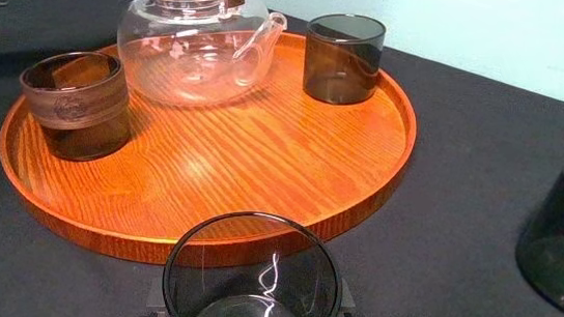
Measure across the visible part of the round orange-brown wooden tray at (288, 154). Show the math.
True size ≈ 28.9 cm
Edge pixels: (26, 204), (412, 110)
Size in pixels = √((412 − 26)² + (204 − 110)²) = 397 px
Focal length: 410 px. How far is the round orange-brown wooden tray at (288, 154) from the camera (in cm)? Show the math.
Depth = focal length × true size / size in pixels = 410 × 28.9 / 397 = 29.8 cm
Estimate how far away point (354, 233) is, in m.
0.25
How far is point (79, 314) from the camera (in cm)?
20.4
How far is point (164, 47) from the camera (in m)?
0.33
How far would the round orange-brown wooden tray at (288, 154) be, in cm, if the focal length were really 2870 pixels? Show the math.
Depth = focal length × true size / size in pixels = 2870 × 28.9 / 397 = 208.9 cm
